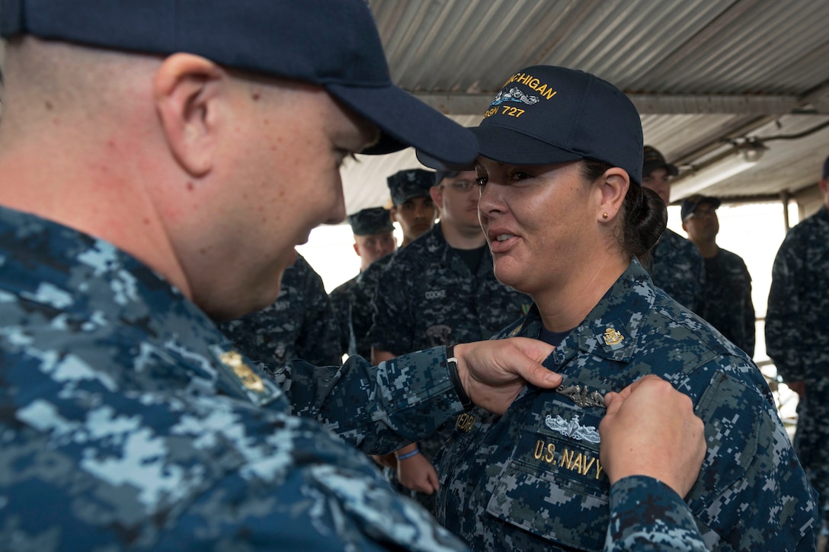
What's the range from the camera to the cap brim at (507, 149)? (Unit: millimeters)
It's 1195mm away.

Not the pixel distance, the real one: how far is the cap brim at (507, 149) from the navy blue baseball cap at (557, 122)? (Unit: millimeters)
About 61mm, straight-line.

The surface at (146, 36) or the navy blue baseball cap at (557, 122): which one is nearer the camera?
The nearer one is the surface at (146, 36).

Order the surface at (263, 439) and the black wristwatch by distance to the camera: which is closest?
The surface at (263, 439) is nearer the lens.

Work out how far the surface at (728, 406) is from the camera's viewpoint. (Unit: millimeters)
Close to 1051mm.

